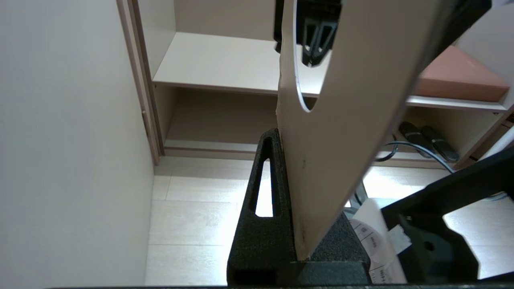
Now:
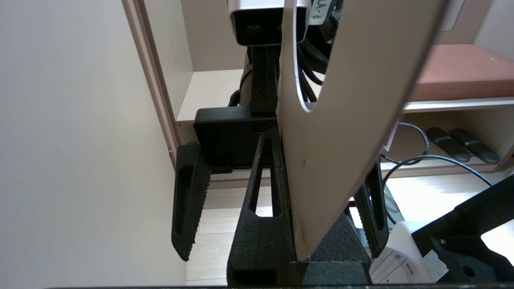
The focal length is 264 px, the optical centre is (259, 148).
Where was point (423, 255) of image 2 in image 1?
[389, 229]
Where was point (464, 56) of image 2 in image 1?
[445, 56]
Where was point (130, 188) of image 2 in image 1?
[96, 143]
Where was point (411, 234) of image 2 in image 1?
[380, 209]
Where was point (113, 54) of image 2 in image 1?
out of view
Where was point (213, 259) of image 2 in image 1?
[178, 226]
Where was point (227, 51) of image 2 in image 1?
[215, 15]
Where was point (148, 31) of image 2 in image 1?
out of view
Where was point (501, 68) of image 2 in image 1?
[475, 72]
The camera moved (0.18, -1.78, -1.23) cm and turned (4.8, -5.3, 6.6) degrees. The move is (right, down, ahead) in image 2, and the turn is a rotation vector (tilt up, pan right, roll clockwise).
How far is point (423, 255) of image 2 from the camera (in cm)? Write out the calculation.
Same point in image 1: (389, 229)
Lens distortion: small
Corrected for the turn = (389, 229) rotated by (-4.8, 5.3, -6.6) degrees = (436, 241)
Parallax in y = 241 - 255 = -14 px
Pixels from centre = 241 - 148 = 93 px
Depth = (focal length * move down - pixels from centre * move ahead) / parallax = (264 * (-1.78) - 93 * (-1.23)) / (-14) = (-469.92 - (-114.39)) / (-14) = -355.53 / (-14) = 25.4 cm
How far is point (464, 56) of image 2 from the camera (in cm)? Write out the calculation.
Same point in image 1: (445, 56)
Lens distortion: small
Corrected for the turn = (445, 56) rotated by (-4.8, 5.3, -6.6) degrees = (466, 52)
Parallax in y = 52 - 56 = -4 px, too small to triangulate
Depth by eye ~ 129.0 cm
